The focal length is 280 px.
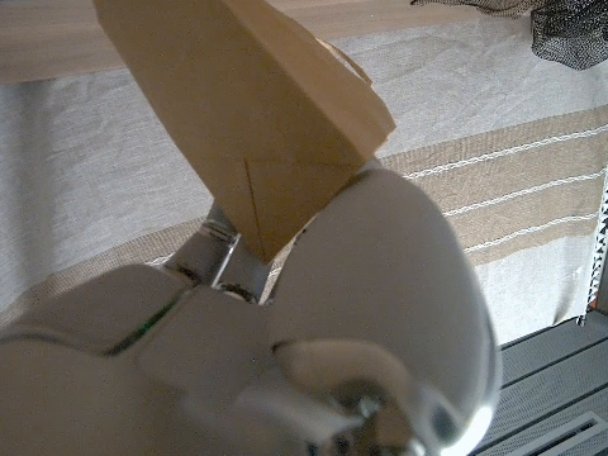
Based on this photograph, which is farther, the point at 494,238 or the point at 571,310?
the point at 571,310

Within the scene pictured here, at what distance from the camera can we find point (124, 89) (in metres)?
0.501

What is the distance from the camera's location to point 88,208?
527 mm

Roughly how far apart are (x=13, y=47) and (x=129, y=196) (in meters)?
0.232

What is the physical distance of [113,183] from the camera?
0.526 meters

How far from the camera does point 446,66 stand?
59.4 cm

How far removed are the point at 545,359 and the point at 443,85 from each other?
1.747 m

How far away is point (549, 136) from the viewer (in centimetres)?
67.5

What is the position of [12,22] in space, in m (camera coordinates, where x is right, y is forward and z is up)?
(-0.274, 0.293, 0.179)

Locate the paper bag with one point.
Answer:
(253, 120)

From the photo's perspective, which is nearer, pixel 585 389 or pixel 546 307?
pixel 546 307

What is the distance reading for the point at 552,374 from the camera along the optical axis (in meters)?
1.443

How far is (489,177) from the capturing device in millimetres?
672

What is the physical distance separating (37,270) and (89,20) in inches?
17.22

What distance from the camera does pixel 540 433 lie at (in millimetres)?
1202

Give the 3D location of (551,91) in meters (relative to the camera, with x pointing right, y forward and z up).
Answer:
(0.596, 0.648, 0.301)

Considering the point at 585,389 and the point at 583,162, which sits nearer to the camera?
the point at 583,162

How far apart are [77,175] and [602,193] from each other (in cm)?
126.1
